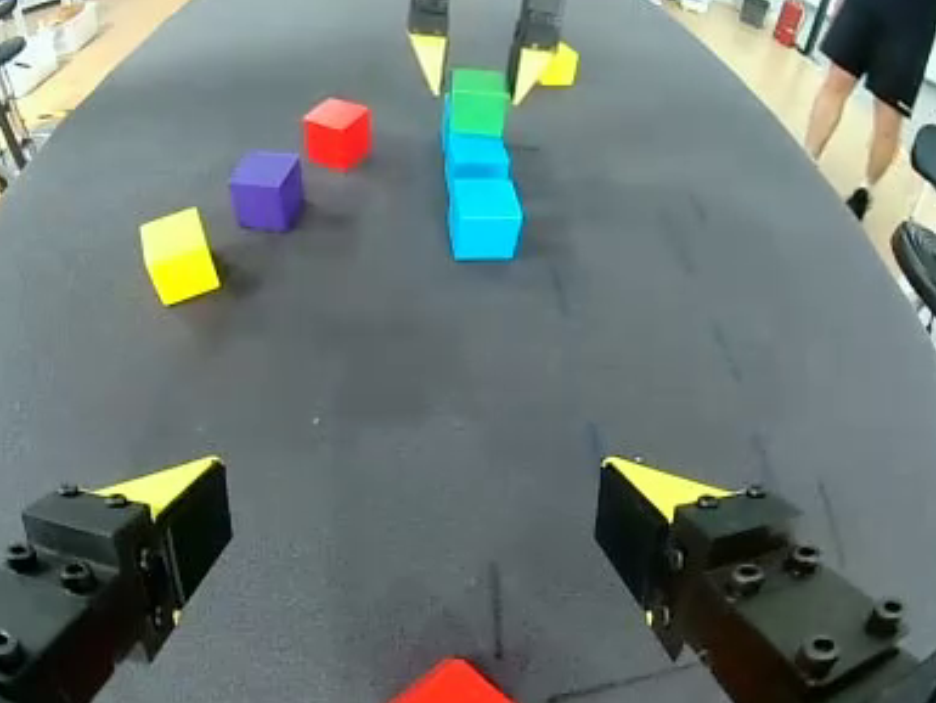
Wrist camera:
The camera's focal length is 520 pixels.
Suppose a half-photo thumbnail must exclude the yellow cube located at column 176, row 244. Which half, left or right, should it show?
right
To pan the camera from the red cube located at column 336, row 127 toward the yellow cube located at column 176, row 244, which way should it turn, right or left?
left
From the camera's view, does putting your hand on the right side of the purple cube located at column 266, row 181 and pushing move the purple cube located at column 266, row 181 toward the blue cube located at column 482, row 205?
no
Knock the blue cube located at column 482, row 205 into the purple cube located at column 266, row 181: which way does the purple cube located at column 266, row 181 go on camera, right or left?
left
